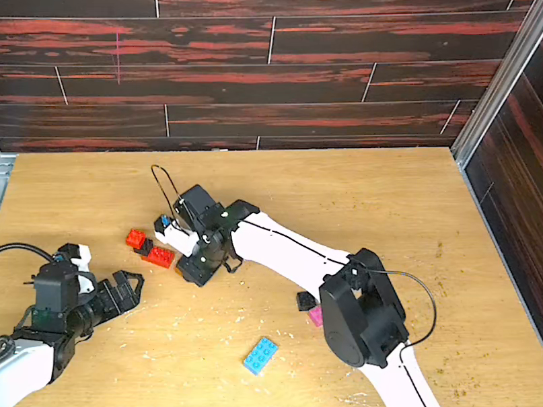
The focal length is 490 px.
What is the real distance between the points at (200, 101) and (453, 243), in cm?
63.9
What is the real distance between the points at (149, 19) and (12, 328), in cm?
61.4
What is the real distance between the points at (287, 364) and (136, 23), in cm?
70.7
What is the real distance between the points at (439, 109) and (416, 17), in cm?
29.0
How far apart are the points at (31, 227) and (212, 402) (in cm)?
54.7
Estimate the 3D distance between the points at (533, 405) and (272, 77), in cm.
78.6
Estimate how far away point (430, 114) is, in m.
1.173
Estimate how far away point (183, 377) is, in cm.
89.0
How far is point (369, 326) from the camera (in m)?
0.620
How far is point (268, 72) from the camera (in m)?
1.060
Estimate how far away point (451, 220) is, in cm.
111.8
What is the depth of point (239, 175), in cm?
120.0
